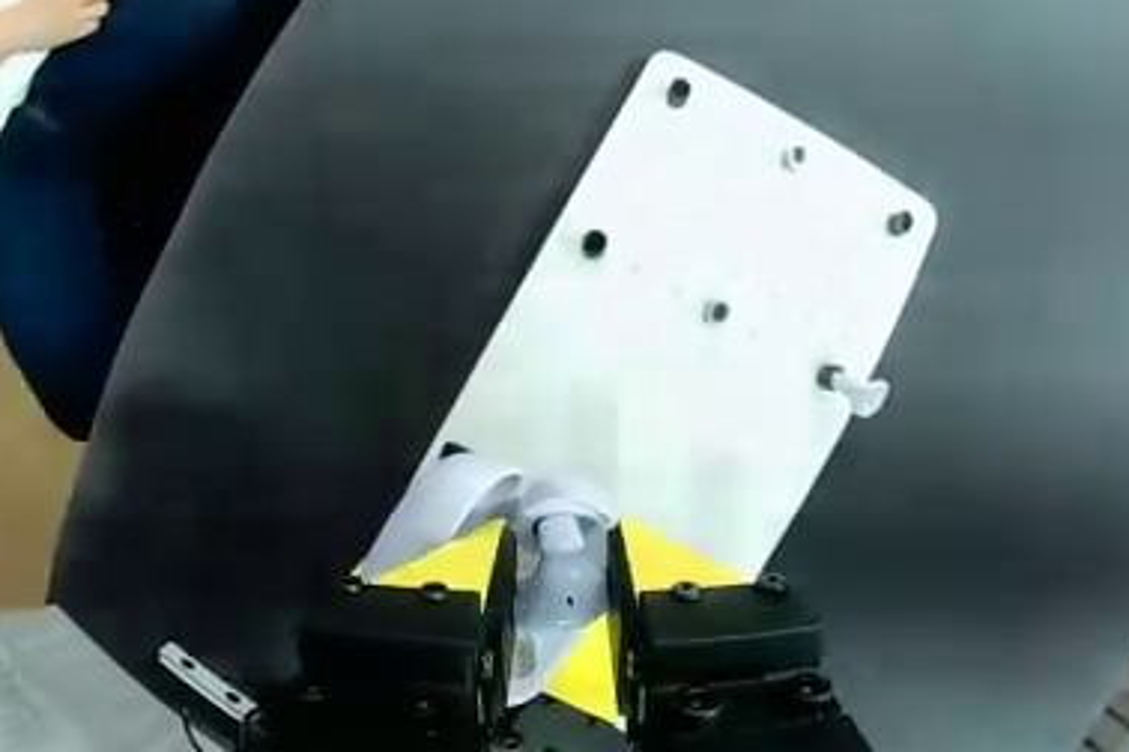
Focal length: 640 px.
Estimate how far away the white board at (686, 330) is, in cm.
29.0
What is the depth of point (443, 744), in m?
0.07
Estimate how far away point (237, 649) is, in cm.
27.4
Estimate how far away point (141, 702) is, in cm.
26.1
